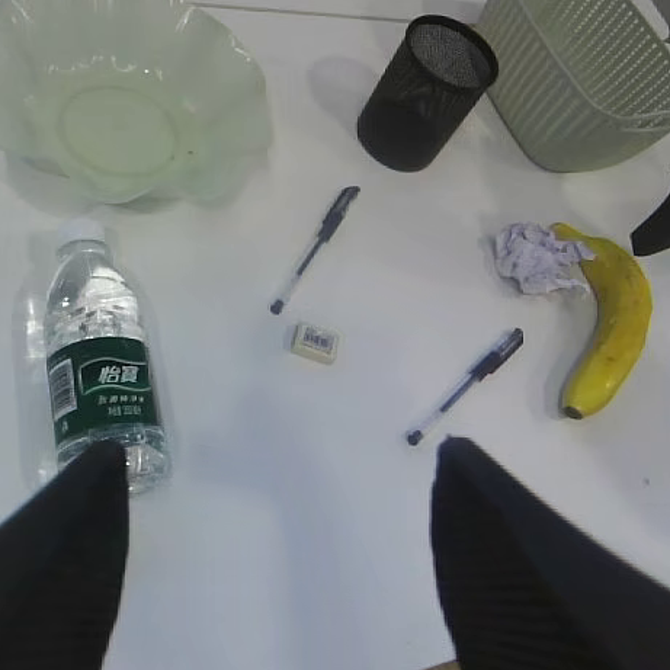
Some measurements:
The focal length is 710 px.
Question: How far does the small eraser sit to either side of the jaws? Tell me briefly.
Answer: Looks like 1.1 inches to the right.

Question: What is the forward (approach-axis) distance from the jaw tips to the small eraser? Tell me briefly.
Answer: 14.3 inches from the fingertips.

